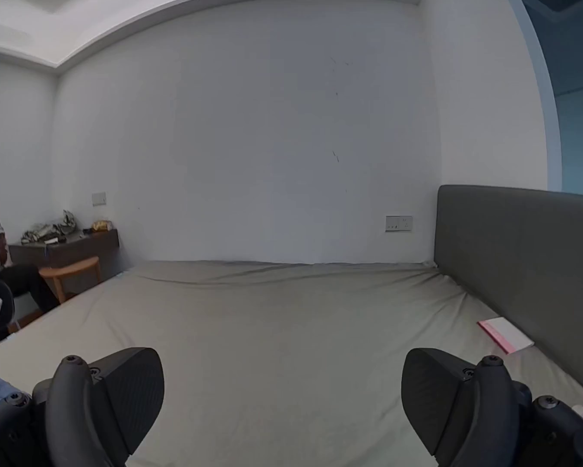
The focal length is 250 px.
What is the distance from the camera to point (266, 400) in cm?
49.4

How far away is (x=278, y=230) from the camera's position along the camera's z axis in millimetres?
1483

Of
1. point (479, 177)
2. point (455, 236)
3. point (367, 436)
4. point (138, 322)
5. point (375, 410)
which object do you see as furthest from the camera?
point (455, 236)

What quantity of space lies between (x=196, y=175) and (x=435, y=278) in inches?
60.47

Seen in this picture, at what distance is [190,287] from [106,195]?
115.1 centimetres

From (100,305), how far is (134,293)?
0.19 m

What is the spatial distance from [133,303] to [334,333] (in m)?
0.90

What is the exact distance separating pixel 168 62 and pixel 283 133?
40.57 inches

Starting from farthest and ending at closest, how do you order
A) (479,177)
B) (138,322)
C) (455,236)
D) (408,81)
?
1. (408,81)
2. (455,236)
3. (479,177)
4. (138,322)

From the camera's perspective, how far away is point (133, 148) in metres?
1.46

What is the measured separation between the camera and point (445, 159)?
1273 millimetres

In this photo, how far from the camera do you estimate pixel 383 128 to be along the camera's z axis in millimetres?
1321

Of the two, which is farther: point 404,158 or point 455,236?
point 404,158

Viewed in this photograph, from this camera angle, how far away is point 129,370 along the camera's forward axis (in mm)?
65

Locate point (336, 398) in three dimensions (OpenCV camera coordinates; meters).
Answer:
(0.111, 0.393, 0.493)

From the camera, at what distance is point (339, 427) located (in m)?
0.41

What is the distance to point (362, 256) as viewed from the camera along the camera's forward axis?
1.47 m

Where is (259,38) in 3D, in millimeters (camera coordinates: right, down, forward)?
(-199, -1267, 1261)

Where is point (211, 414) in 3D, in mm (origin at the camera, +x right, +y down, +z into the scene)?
(-180, 410, 439)

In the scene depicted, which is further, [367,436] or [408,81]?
[408,81]

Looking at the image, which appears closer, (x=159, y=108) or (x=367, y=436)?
(x=367, y=436)

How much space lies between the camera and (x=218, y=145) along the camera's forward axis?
1.42m

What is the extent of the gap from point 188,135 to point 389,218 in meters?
1.38
